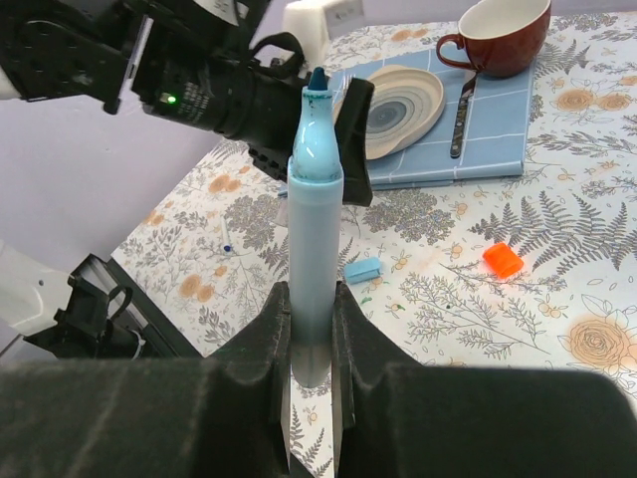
Prompt: What distance separates the light-blue marker seen at (315, 169) from the camera?
A) 28.6 cm B) 5.4 cm C) 16.4 cm D) 9.4 cm
Response: D)

Prompt: For a two-finger grasp, how wide is the light-blue marker seen at (315, 169)? I need it in cm.
Response: 1.4 cm

Prompt: Depth to the plate seen at (408, 102), please.
A) 31.1 cm B) 59.6 cm
Response: B)

